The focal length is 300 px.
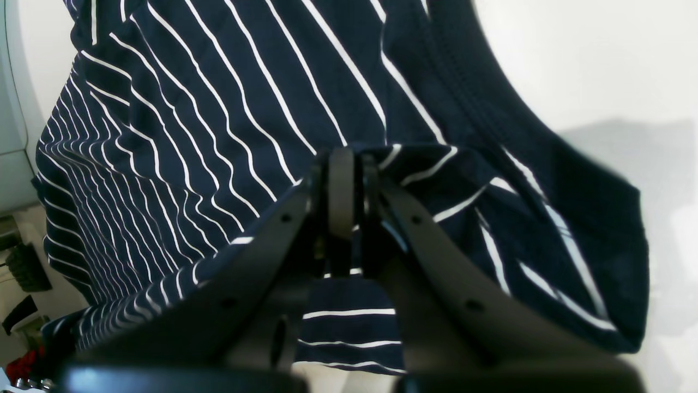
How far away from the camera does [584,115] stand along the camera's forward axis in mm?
119

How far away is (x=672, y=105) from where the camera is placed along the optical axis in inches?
4.16

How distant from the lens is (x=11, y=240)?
0.755 metres

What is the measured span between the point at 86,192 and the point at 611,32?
0.554 meters

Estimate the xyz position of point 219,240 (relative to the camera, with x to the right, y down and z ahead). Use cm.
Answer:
(-12.0, 4.0, 27.4)

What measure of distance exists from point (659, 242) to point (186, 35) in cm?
29.9

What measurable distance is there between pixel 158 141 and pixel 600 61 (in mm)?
324

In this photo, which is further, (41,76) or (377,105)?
(41,76)

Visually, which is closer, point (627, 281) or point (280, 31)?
point (627, 281)

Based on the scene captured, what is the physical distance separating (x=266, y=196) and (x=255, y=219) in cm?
2.7

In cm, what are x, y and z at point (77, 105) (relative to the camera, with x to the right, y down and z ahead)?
(-31.9, -10.7, 34.5)

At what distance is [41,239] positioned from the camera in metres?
0.661

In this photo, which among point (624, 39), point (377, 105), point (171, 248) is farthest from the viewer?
point (171, 248)

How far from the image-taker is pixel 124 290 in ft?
1.428

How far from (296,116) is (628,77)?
160 mm

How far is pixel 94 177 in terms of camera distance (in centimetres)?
38.1

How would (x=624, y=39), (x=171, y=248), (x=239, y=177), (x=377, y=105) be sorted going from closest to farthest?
(x=624, y=39)
(x=377, y=105)
(x=239, y=177)
(x=171, y=248)

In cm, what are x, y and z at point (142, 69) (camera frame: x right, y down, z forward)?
(-18.2, -11.1, 26.0)

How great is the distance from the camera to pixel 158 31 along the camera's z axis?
9.14 inches

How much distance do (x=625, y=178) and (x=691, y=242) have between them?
3.4 cm

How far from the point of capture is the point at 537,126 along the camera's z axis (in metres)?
0.128

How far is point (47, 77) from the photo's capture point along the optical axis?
0.385m

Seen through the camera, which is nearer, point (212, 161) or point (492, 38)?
point (492, 38)
